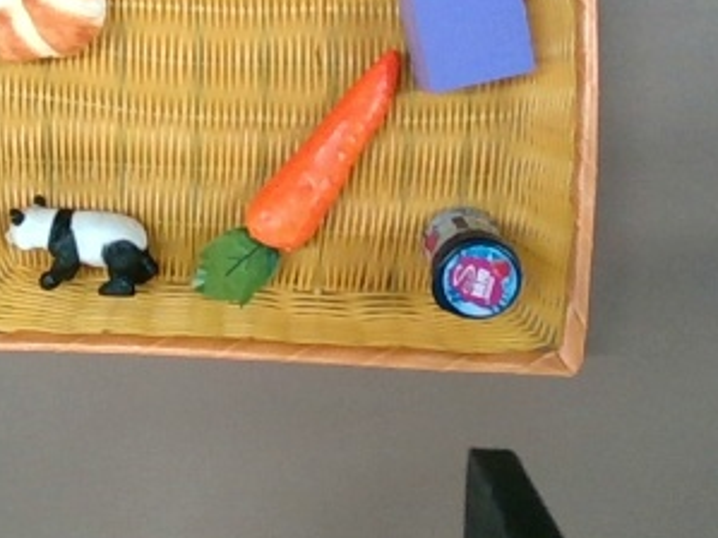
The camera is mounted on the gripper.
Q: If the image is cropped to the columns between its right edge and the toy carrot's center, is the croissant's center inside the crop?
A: No.
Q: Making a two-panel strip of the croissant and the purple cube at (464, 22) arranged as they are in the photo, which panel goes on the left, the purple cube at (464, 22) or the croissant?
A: The croissant.
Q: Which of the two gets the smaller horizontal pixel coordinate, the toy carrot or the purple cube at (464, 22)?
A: The toy carrot.
